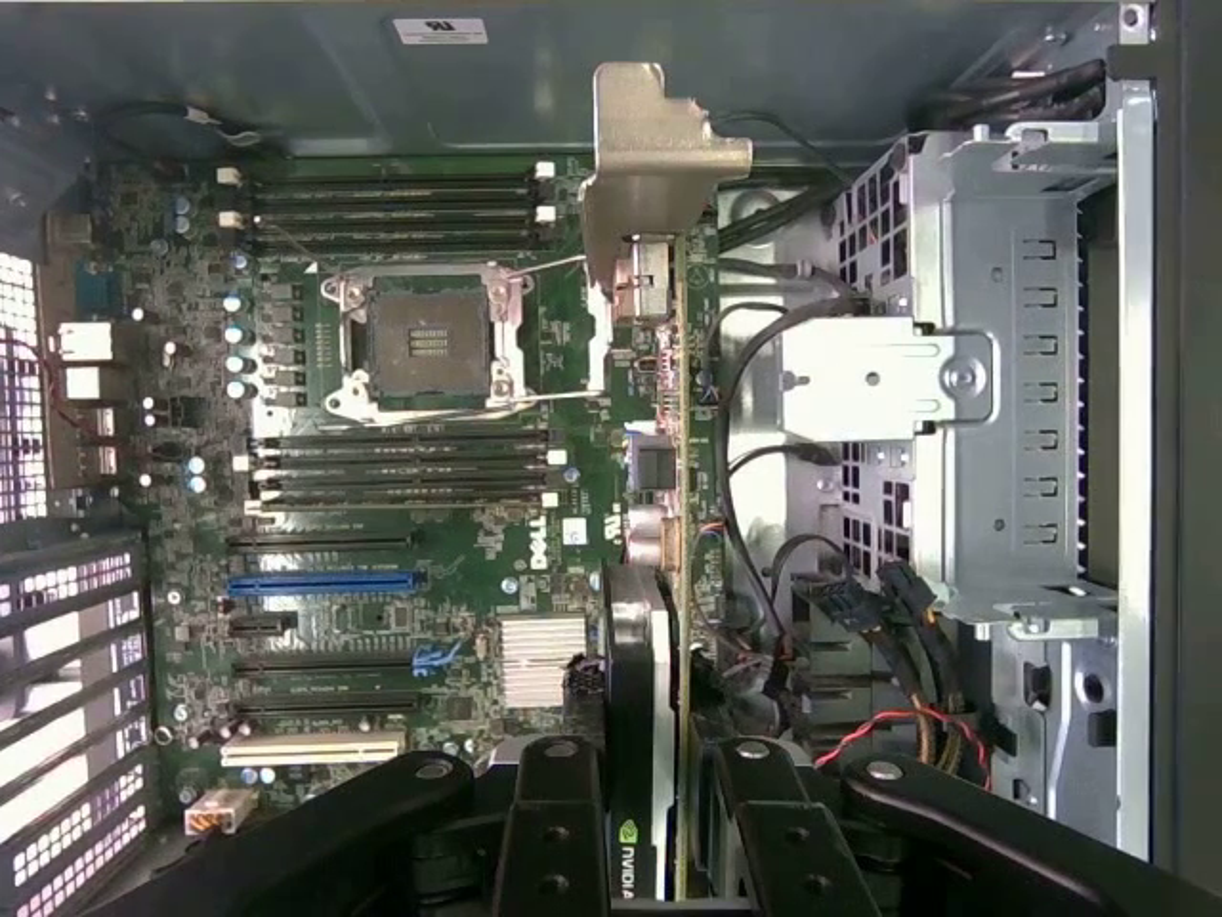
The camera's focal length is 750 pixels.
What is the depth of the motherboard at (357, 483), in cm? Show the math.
Real size ≈ 28.1 cm
Edges: (120, 488), (711, 477)
Size in the image = sqrt((711 - 120)^2 + (488 - 477)^2) = 591 px
Depth = focal length * real size / size in the image = 750 * 28.1 / 591 = 35.7 cm
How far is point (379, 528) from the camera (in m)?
0.360
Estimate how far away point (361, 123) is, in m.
0.325
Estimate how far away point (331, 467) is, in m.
0.357
